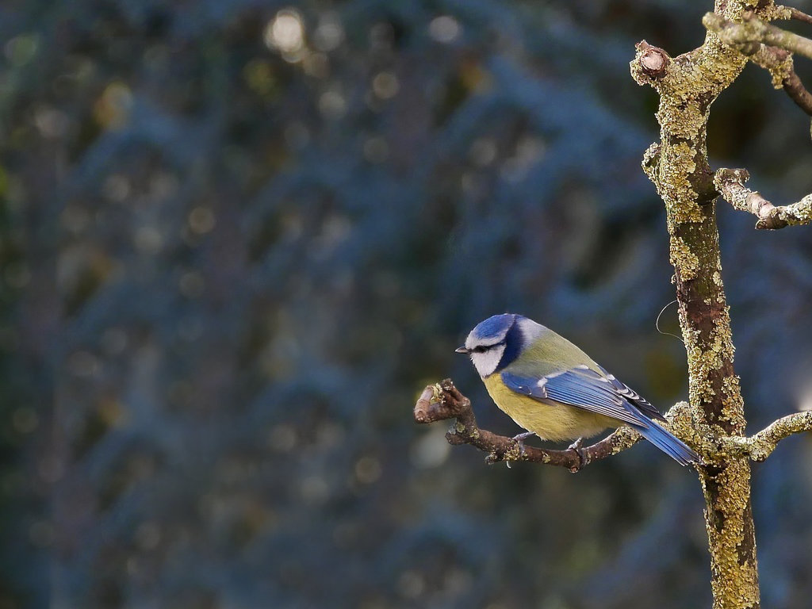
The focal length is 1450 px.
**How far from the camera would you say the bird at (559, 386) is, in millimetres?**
592 mm

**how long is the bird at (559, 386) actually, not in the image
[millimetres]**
110 mm

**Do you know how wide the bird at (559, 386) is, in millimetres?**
48 mm

